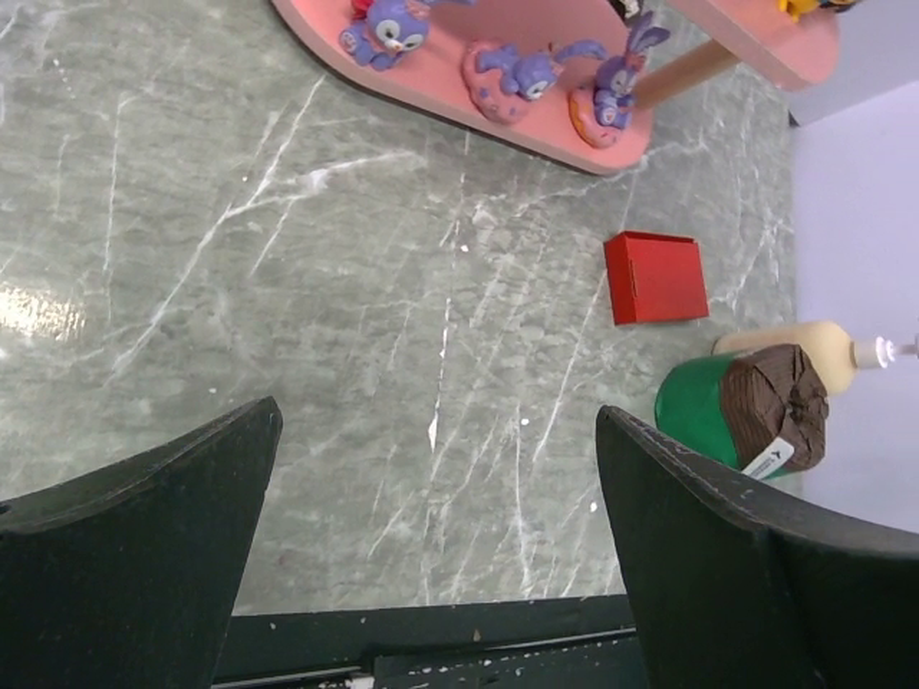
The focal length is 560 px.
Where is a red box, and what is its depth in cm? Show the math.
Location: (655, 279)
Endpoints: (651, 234), (661, 321)
Size in the image = √((661 - 651)² + (321 - 234)²) = 88 px
Real size ≈ 8.4 cm
Depth = focal length · real size / size in the image = 560 · 8.4 / 88 = 53.5 cm
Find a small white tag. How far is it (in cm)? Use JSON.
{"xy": [780, 451], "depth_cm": 46.2}
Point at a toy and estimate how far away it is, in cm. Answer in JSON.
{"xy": [600, 106], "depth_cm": 46.5}
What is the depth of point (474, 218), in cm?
43.8
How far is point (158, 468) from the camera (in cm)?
9.6
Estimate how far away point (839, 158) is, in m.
0.832
